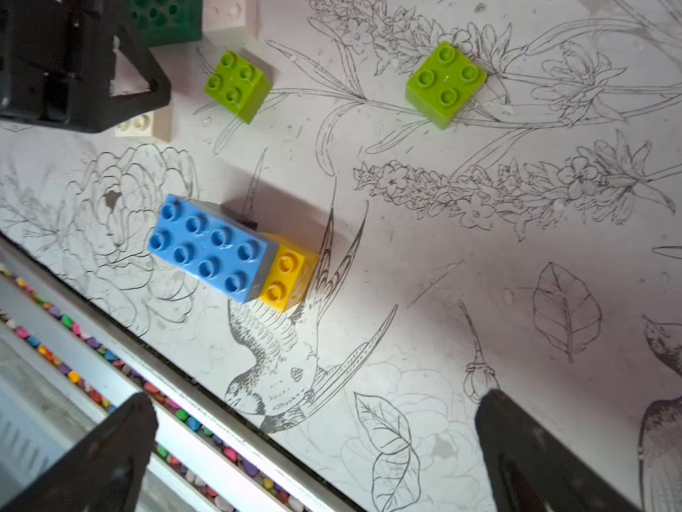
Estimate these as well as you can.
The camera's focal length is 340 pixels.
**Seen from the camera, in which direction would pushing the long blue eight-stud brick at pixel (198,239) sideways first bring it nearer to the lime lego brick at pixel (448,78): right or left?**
right

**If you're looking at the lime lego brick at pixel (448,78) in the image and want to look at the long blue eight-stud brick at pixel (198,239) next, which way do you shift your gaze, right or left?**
left

